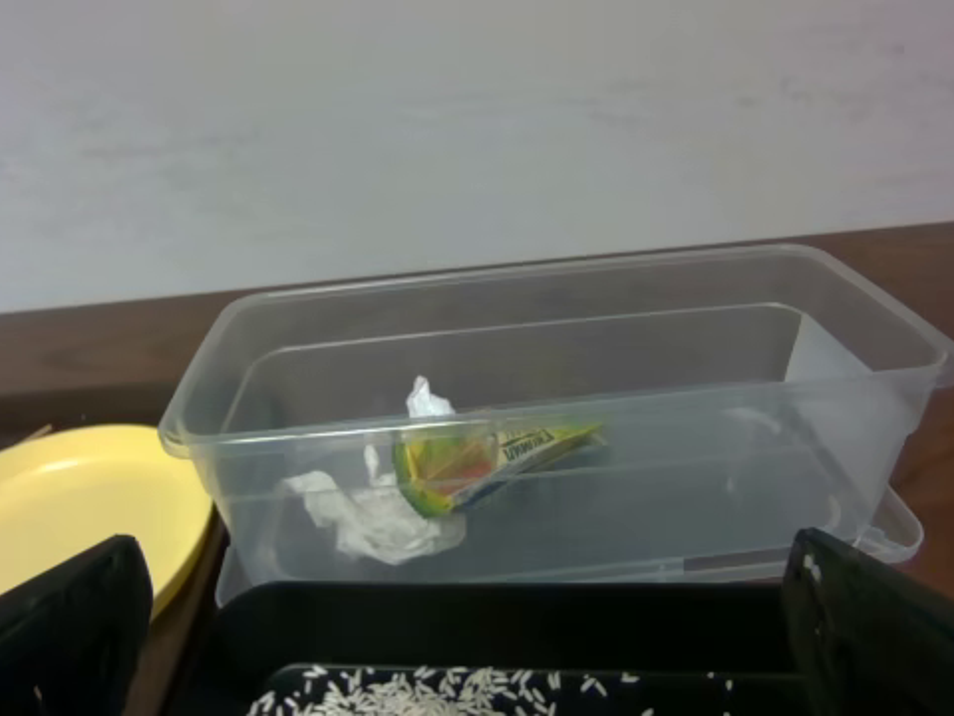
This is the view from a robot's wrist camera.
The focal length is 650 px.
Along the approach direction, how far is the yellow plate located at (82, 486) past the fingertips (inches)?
9.5
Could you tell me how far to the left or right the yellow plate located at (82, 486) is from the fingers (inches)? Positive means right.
-8.8
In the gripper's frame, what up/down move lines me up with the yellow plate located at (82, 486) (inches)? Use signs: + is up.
-6.2
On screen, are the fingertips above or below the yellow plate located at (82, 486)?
below
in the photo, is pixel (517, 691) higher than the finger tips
no
